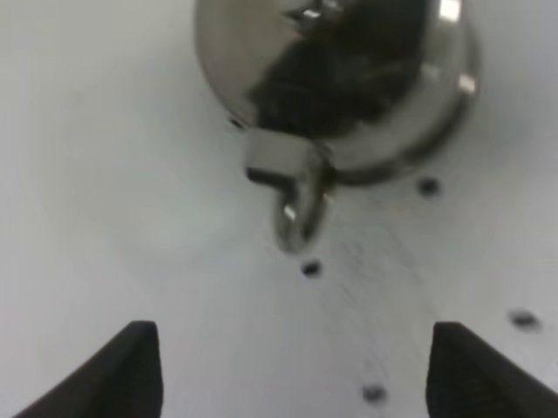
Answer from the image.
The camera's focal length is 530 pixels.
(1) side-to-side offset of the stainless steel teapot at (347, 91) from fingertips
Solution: 0.016 m right.
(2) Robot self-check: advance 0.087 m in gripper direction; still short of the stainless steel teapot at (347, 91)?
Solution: No.
